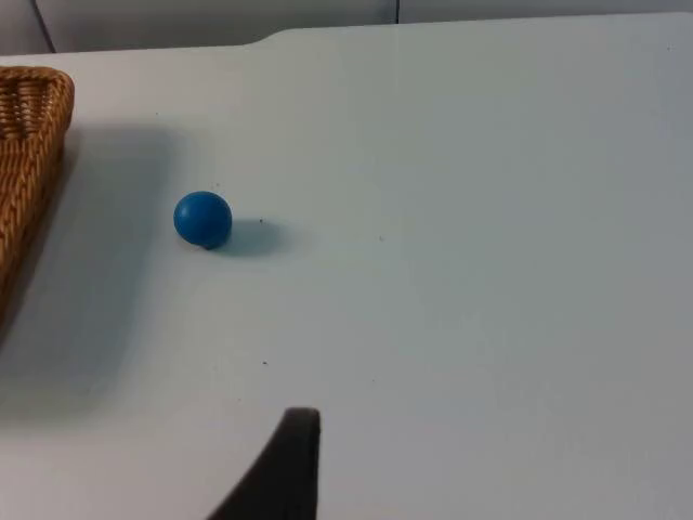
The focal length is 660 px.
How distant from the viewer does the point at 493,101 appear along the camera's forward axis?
0.642 meters

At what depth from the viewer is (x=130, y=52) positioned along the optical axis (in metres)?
0.720

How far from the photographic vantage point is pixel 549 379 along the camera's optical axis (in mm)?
431

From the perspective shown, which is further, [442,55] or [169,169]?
[442,55]

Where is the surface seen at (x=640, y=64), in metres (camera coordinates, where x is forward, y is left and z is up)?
(0.677, -0.300, 0.218)

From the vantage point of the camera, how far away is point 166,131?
0.623 m

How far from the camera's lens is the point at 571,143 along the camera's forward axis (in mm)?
595

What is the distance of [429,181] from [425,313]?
0.477 ft

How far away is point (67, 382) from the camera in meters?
0.442

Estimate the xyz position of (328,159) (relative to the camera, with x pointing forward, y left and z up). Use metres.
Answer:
(0.590, 0.015, 0.107)

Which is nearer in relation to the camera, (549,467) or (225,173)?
(549,467)

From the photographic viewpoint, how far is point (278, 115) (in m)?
0.636

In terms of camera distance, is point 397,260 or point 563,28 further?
point 563,28

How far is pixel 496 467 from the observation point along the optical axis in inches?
15.44

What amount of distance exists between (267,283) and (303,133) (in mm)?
186

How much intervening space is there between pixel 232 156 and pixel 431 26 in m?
0.299

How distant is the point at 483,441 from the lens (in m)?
0.404

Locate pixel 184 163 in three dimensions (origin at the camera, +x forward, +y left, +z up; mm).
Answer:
(591, 143, 104)

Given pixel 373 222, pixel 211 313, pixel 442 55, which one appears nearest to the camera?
pixel 211 313

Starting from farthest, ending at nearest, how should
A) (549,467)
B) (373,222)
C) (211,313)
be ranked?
(373,222)
(211,313)
(549,467)

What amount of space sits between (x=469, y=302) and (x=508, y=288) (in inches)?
1.28

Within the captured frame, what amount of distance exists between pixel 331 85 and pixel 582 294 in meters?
0.336

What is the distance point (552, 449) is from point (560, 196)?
0.763 ft
